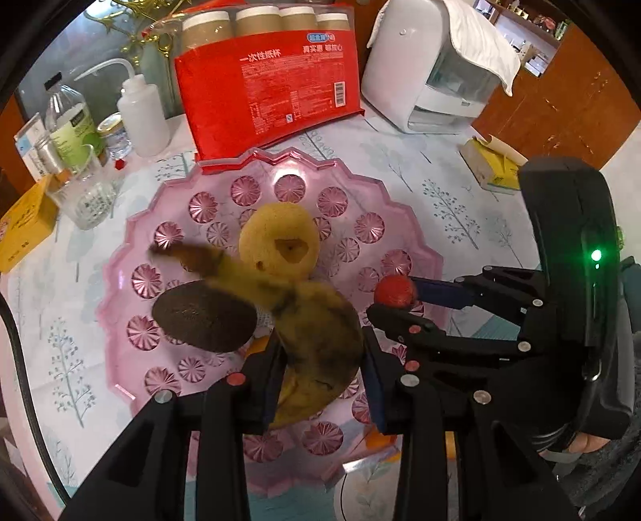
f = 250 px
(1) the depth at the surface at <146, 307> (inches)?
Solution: about 6.3 inches
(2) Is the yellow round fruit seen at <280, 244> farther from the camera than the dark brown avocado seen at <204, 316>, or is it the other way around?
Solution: the yellow round fruit
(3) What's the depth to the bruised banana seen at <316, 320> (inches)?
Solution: about 3.5 inches
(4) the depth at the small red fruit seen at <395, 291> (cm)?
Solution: about 15.7 centimeters
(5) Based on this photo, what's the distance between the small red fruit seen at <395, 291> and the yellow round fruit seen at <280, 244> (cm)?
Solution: about 9.0 centimeters
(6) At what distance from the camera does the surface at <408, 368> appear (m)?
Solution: about 0.103 meters
